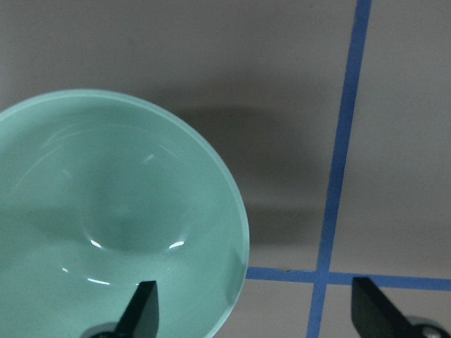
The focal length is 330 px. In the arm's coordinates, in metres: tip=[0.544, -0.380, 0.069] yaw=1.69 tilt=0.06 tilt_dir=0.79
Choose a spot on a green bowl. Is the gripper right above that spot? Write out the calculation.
Green bowl: at (118, 198)
Where the gripper would land: (251, 280)
Error right in the picture ≈ -0.081 m
Error up in the picture ≈ 0.032 m
Picture right, in the arm's axes = (cos(yaw), sin(yaw)) = (cos(1.69), sin(1.69)) = (-0.119, 0.993)
Picture up, in the arm's axes = (-sin(yaw), cos(yaw)) = (-0.993, -0.119)
Move = error right * picture right + error up * picture up = -0.081 * (-0.119, 0.993) + 0.032 * (-0.993, -0.119) = (-0.022, -0.084) m
New position = tip + move = (0.544, -0.380) + (-0.022, -0.084) = (0.522, -0.464) m
Length of the move = sqrt((-0.022)^2 + (-0.084)^2) = 0.087 m
Lined up (within 0.02 m)? 0.087 >= 0.02, so no
